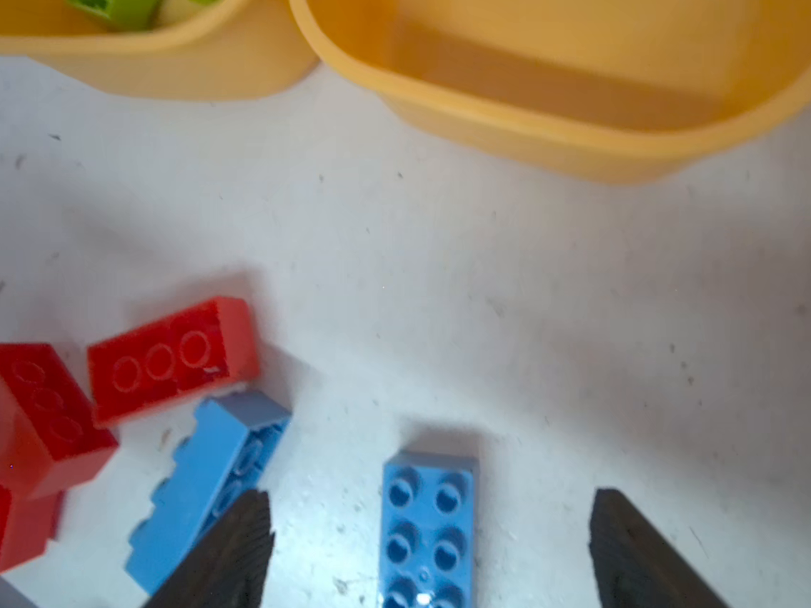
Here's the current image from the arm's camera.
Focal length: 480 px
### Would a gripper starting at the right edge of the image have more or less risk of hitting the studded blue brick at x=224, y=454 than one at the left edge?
less

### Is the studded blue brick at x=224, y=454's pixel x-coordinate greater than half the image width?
no

